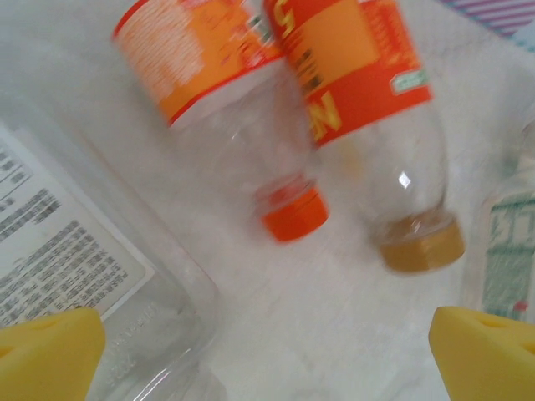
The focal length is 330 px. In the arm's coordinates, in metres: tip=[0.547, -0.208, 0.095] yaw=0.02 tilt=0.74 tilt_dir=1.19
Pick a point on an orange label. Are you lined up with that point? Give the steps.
Orange label: at (352, 56)
Going straight down, the gripper lands at: (216, 305)
Error right in the image ~ 0.042 m
Error up in the image ~ 0.101 m
Image right, in the arm's axes = (cos(yaw), sin(yaw)) = (cos(0.02), sin(0.02)) = (1.000, 0.020)
Image up, in the arm's axes = (-sin(yaw), cos(yaw)) = (-0.020, 1.000)
Move = error right * image right + error up * image up = 0.042 * (1.000, 0.020) + 0.101 * (-0.020, 1.000) = (0.040, 0.102) m
Target = tip + move = (0.547, -0.208) + (0.040, 0.102) = (0.587, -0.106) m
Distance to move = sqrt(0.040**2 + 0.102**2) = 0.110 m
Lined up (within 0.02 m)? 0.110 >= 0.02, so no
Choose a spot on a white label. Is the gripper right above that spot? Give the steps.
White label: at (63, 262)
Going straight down, the gripper lands at: (216, 305)
Error right in the image ~ -0.067 m
Error up in the image ~ 0.019 m
Image right, in the arm's axes = (cos(yaw), sin(yaw)) = (cos(0.02), sin(0.02)) = (1.000, 0.020)
Image up, in the arm's axes = (-sin(yaw), cos(yaw)) = (-0.020, 1.000)
Move = error right * image right + error up * image up = -0.067 * (1.000, 0.020) + 0.019 * (-0.020, 1.000) = (-0.067, 0.018) m
Target = tip + move = (0.547, -0.208) + (-0.067, 0.018) = (0.480, -0.190) m
Distance to move = sqrt((-0.067)**2 + 0.018**2) = 0.069 m
Lined up (within 0.02 m)? 0.069 >= 0.02, so no
